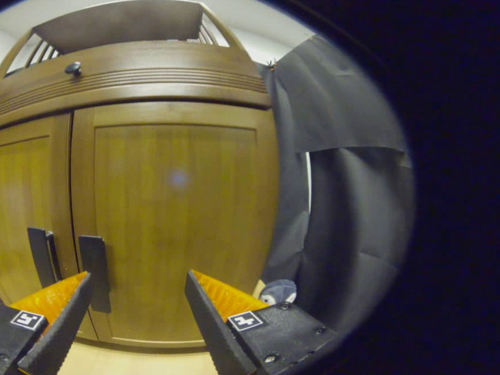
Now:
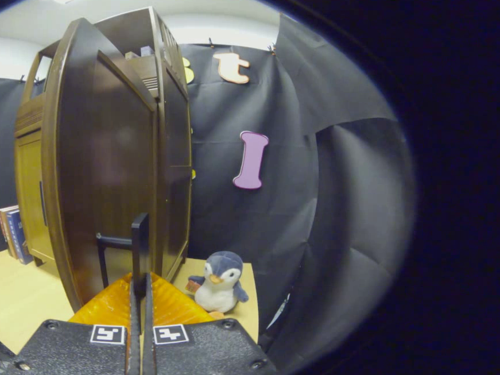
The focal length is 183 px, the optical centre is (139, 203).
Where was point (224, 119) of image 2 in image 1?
hidden
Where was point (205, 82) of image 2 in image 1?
hidden
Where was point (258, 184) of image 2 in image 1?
hidden
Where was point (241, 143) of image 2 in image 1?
hidden
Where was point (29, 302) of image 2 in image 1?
hidden
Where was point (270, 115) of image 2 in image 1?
hidden
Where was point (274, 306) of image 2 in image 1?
hidden
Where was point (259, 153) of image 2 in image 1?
hidden
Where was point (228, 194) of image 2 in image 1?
hidden
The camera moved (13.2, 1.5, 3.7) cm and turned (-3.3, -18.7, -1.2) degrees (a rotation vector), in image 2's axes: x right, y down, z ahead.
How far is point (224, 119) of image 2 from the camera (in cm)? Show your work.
Match in image 1: hidden, so can't triangulate
Estimated depth ≈ 71.5 cm
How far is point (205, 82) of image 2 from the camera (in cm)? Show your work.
Match in image 1: hidden, so can't triangulate
Estimated depth ≈ 70.1 cm
